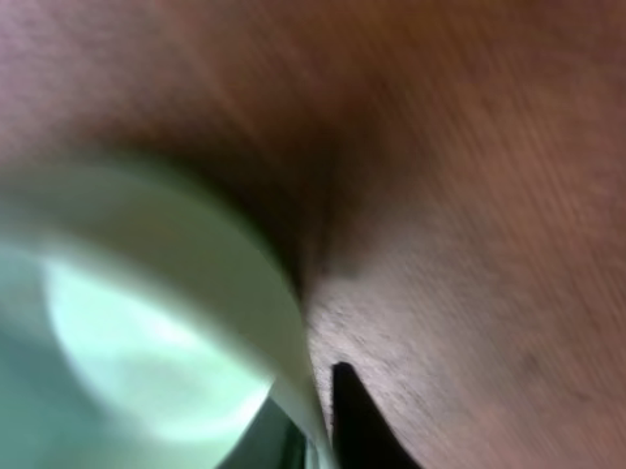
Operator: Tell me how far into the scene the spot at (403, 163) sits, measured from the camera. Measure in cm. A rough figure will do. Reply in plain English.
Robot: The spot at (403, 163) sits 9 centimeters from the camera.
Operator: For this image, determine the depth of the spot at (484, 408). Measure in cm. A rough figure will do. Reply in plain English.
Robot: The distance between the lens and the spot at (484, 408) is 13 centimeters.
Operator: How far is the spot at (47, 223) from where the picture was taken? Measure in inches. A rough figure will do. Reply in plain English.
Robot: In this image, the depth of the spot at (47, 223) is roughly 4 inches.
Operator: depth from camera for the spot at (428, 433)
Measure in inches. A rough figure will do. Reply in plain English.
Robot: The spot at (428, 433) sits 5 inches from the camera.
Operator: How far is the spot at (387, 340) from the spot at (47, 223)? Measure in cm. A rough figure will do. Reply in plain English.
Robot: In the real scene, the spot at (387, 340) and the spot at (47, 223) are separated by 9 centimeters, point to point.
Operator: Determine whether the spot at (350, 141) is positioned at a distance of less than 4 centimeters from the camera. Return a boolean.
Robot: false
